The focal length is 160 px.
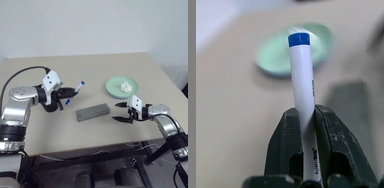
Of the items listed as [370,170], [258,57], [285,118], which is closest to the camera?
[370,170]

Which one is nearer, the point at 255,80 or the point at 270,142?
the point at 270,142

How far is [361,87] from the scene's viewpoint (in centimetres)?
25.9

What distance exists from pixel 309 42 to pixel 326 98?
17.7 centimetres

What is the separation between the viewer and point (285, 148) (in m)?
0.063

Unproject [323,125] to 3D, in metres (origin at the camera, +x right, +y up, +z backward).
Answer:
(0.016, -0.015, -0.075)

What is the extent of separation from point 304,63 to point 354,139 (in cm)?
5.1

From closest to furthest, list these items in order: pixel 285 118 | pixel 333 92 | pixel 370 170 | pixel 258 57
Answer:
pixel 370 170 → pixel 285 118 → pixel 333 92 → pixel 258 57

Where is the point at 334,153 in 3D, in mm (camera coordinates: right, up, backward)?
(18, -23, -61)

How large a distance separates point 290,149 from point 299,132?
0.40 inches

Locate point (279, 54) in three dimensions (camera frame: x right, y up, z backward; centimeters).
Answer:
(-2.5, 9.8, -38.5)

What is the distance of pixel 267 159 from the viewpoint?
6.2 centimetres

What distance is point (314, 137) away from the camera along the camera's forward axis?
3.74 inches

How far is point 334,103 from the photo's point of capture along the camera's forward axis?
0.827ft

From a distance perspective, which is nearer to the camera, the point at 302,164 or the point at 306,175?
the point at 302,164

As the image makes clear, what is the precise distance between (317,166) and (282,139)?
1.78 inches

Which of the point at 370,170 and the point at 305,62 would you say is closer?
the point at 370,170

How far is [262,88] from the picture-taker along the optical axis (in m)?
0.327

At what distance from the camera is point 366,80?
0.874 ft

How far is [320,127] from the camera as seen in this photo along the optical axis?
79 millimetres

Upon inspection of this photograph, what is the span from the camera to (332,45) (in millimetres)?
355

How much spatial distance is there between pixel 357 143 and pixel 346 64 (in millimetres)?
265
